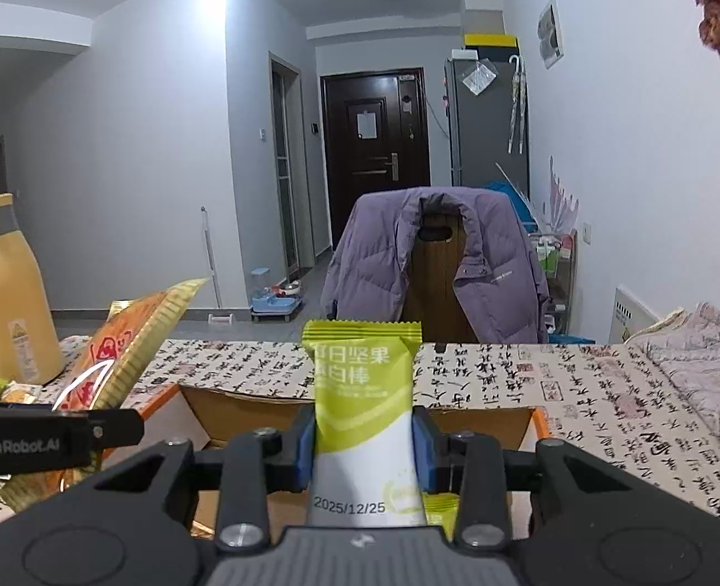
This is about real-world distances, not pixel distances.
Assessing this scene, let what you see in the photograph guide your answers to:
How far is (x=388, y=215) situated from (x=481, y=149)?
1954 mm

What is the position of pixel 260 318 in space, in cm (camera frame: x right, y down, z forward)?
(-69.5, 17.3, 280.3)

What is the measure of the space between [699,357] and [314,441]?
576mm

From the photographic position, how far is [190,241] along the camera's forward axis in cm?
275.0

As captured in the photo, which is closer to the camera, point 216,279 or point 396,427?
point 396,427

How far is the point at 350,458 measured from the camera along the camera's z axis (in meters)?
0.12

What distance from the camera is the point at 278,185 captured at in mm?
3452

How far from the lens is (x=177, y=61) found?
2.36 metres

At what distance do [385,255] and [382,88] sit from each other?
3833 mm

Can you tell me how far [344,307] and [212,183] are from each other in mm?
1921

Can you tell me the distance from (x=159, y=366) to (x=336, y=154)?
4327 mm

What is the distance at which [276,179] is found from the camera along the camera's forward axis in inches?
132.13

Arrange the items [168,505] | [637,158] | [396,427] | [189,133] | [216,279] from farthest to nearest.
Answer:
[216,279]
[189,133]
[637,158]
[396,427]
[168,505]

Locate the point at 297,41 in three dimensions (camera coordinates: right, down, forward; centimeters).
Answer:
(-65.0, -263.6, 367.8)

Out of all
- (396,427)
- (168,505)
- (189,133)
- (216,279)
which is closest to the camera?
(168,505)

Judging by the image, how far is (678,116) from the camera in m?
0.75

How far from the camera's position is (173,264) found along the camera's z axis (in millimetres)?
2823

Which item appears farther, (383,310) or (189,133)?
(189,133)

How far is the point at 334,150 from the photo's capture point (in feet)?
14.85

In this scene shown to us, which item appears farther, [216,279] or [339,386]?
[216,279]

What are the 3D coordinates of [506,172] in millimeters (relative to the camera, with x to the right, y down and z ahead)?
(1031, -869, 2705)

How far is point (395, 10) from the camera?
355.4cm

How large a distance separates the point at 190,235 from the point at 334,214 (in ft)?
7.39
